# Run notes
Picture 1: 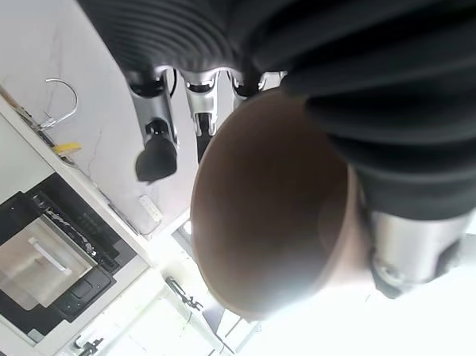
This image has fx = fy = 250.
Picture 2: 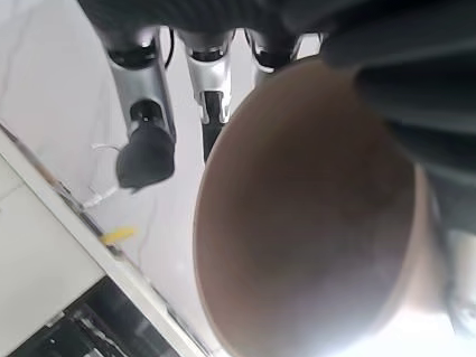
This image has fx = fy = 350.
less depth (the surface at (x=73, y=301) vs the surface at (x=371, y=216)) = The surface at (x=371, y=216)
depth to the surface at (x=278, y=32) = 10.0 cm
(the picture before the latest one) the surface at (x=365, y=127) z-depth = 6.1 cm
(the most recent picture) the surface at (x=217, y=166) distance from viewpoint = 13.0 cm
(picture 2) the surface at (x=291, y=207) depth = 14.2 cm
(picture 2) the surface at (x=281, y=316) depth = 11.7 cm
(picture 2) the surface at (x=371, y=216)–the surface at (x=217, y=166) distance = 6.4 cm
